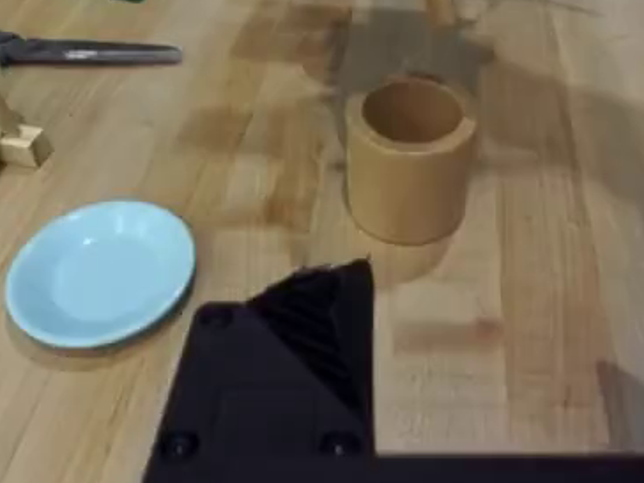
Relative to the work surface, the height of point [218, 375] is twelve centimetres.
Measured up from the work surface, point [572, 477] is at fifteen centimetres.
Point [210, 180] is zero centimetres above the work surface.
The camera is twenty-three centimetres above the work surface.
